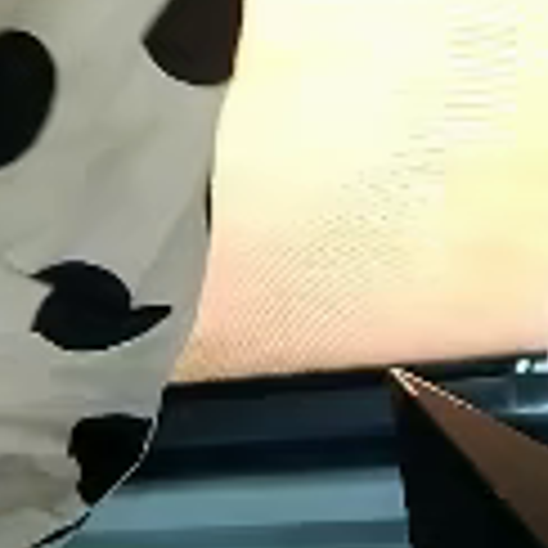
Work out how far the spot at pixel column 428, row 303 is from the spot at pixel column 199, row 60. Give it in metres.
0.074 m
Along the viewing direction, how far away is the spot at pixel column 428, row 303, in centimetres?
23.5 cm
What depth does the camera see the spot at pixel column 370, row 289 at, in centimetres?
23.6 cm
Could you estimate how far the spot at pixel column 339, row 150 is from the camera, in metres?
0.224 m
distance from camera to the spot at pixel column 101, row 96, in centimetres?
22.5 cm
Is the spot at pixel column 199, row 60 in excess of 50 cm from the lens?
no
